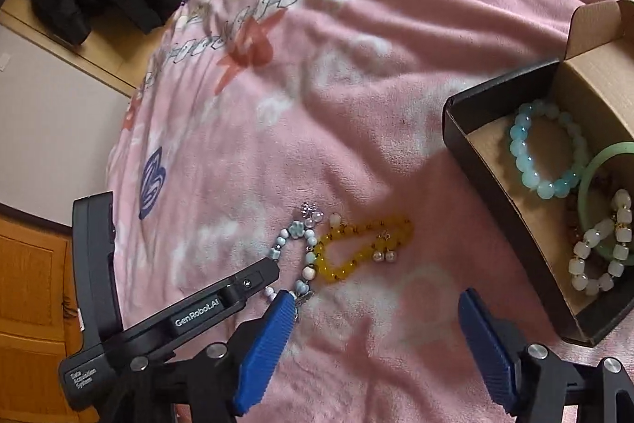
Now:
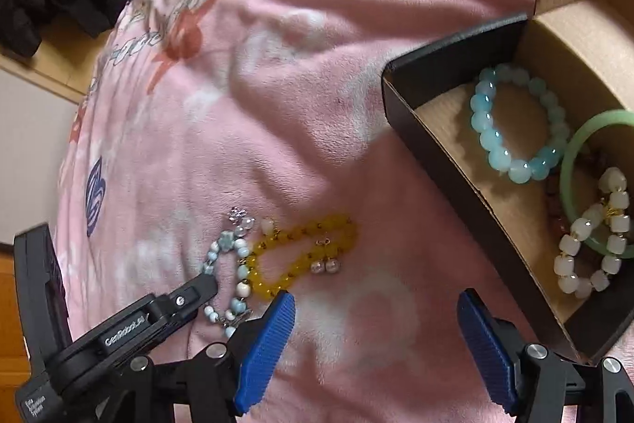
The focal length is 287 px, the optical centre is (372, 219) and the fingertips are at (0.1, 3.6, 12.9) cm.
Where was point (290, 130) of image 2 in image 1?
[360, 142]
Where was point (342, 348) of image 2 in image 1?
[391, 326]
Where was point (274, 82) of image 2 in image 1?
[346, 99]
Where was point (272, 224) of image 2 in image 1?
[339, 219]
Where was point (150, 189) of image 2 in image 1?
[220, 180]
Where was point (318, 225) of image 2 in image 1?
[381, 222]
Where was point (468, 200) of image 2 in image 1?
[505, 210]
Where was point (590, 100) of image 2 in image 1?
[608, 132]
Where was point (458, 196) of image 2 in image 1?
[497, 206]
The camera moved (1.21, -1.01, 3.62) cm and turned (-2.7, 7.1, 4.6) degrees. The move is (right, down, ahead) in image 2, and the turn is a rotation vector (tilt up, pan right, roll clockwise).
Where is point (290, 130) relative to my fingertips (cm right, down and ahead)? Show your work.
In image 1: (360, 142)
Lens distortion: too large to triangulate
Depth ≈ 17.3 cm
Right of the camera ≈ -5.3 cm
Down from the camera ≈ -5.7 cm
From the fingertips = (right, down, depth) - fingertips = (-5.3, -5.7, 17.3) - (0.1, 3.6, 12.9) = (-5.4, -9.3, 4.4) cm
Between the fingers? no
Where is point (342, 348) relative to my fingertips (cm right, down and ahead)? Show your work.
In image 1: (391, 326)
Lens distortion: too large to triangulate
Depth ≈ 14.5 cm
Right of the camera ≈ -1.7 cm
Down from the camera ≈ 7.1 cm
From the fingertips = (right, down, depth) - fingertips = (-1.7, 7.1, 14.5) - (0.1, 3.6, 12.9) = (-1.8, 3.5, 1.6) cm
Between the fingers? no
